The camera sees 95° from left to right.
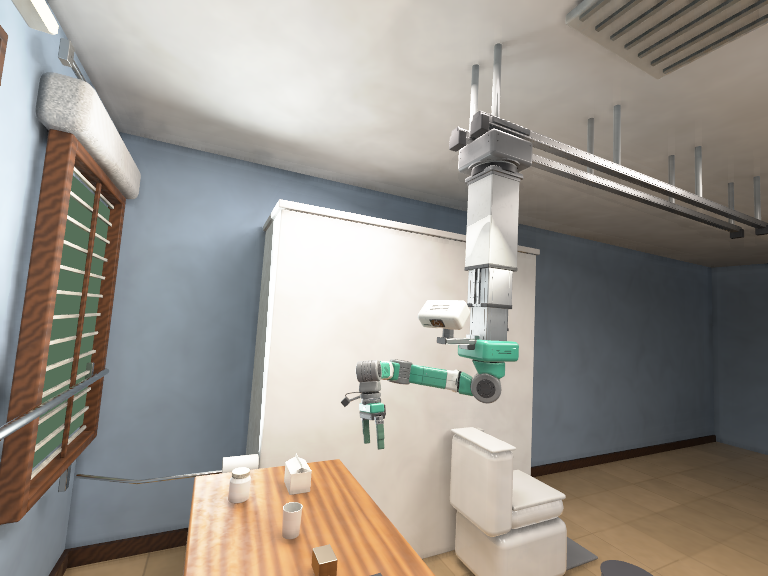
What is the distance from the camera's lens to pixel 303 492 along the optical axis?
1502mm

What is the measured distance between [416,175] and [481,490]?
7.436 feet

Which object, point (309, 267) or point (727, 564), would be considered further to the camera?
point (727, 564)

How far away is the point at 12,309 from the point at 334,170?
206.3 centimetres

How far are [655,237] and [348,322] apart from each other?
4.06m

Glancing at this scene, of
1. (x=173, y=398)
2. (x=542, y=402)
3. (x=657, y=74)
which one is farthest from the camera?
(x=542, y=402)

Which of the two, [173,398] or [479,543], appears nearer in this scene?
[479,543]

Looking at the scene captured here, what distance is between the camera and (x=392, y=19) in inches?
53.48

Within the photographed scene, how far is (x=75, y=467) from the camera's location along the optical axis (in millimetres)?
2206

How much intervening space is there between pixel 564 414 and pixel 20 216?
15.802ft

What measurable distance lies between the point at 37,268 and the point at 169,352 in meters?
1.21

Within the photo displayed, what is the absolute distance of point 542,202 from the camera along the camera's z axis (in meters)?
3.25

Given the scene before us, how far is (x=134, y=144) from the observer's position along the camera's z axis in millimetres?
2424

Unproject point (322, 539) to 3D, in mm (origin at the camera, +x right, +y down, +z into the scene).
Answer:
(-210, 857, 1201)

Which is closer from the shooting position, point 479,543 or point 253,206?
point 479,543

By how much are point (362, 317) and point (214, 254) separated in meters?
1.23

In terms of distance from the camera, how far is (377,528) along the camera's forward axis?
4.207 ft

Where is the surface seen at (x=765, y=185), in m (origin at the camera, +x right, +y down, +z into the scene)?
(2.831, -0.761, 2.615)

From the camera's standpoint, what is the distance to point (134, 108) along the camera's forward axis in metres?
2.09

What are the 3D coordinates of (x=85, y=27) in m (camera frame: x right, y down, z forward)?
(-1.263, -1.103, 1.491)

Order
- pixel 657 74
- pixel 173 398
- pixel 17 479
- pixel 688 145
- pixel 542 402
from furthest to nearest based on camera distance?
pixel 542 402, pixel 173 398, pixel 688 145, pixel 657 74, pixel 17 479

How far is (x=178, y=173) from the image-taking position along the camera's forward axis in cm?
253.1

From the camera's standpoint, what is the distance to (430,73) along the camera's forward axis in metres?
1.64
